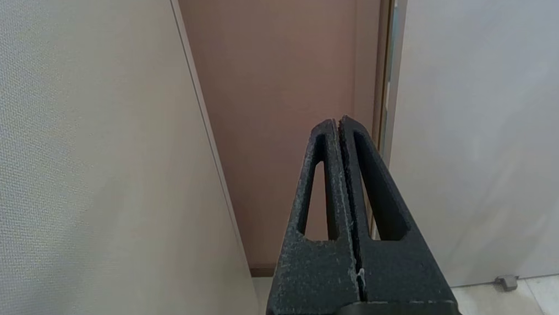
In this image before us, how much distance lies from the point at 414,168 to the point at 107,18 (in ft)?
1.978

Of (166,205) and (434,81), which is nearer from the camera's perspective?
(166,205)

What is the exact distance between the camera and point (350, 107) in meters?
0.720

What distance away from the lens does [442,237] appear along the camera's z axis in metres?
0.839

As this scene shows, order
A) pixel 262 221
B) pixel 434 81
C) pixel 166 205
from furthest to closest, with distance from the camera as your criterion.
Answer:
1. pixel 262 221
2. pixel 434 81
3. pixel 166 205

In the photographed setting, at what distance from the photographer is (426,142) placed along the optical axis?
692mm

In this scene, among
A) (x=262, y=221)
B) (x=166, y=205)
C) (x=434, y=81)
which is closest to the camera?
(x=166, y=205)

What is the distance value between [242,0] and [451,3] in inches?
13.62

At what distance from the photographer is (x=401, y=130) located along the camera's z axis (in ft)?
2.226

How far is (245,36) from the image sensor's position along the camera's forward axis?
645 mm

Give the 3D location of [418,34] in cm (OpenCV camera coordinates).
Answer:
(23.2, -20.6, 57.4)

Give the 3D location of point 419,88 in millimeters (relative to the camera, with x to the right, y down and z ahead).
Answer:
(254, -125, 628)

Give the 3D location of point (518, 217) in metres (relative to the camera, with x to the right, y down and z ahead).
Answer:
(0.557, 0.140, 0.798)

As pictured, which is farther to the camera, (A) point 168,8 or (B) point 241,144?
(B) point 241,144

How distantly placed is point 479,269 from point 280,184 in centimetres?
57.0

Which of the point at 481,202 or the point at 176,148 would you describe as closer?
the point at 176,148

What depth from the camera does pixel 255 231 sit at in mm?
941

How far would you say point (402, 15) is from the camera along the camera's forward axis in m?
0.563

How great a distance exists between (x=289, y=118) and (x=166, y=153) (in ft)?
1.064

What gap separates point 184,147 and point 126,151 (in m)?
0.166

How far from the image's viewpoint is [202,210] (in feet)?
1.979

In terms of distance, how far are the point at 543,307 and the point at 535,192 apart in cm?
32.7

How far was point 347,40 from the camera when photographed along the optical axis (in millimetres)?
643
